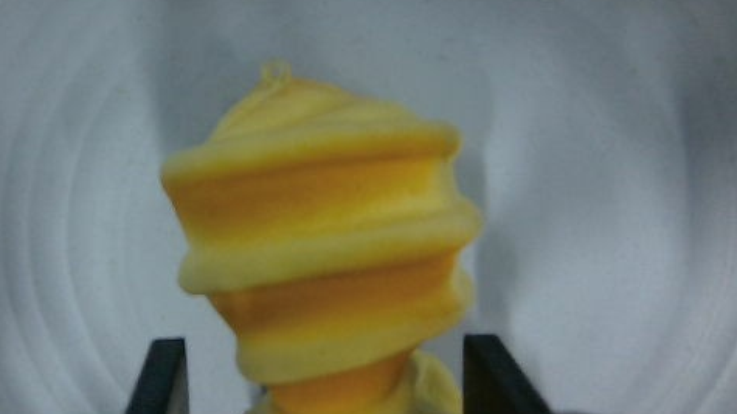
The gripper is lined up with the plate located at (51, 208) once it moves 63 mm to the left and 34 mm up.
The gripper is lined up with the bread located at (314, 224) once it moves 4 mm to the left and 43 mm up.
